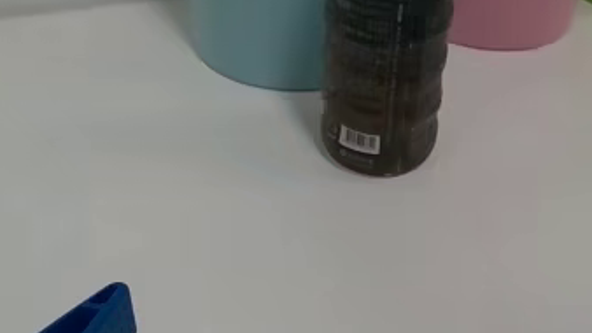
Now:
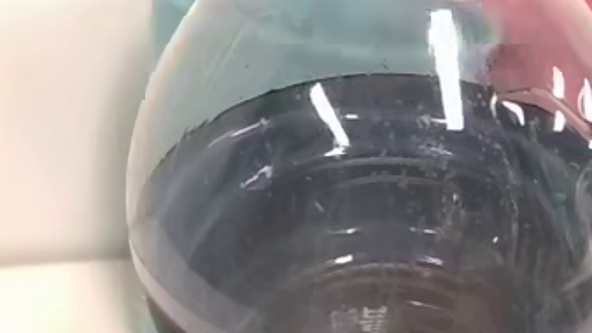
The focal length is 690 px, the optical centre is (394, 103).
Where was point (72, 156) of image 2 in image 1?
out of view
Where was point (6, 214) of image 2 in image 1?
out of view
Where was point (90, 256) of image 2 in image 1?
out of view
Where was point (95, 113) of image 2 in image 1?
out of view
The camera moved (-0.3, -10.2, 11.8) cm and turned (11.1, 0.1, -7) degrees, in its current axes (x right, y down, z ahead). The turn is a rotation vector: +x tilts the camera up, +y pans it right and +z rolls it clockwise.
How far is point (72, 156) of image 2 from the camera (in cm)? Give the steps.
Same point in image 1: out of view, so can't triangulate
Depth by eye ≈ 41.1 cm
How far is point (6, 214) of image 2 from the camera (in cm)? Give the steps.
Same point in image 1: out of view, so can't triangulate
Depth by eye ≈ 41.2 cm
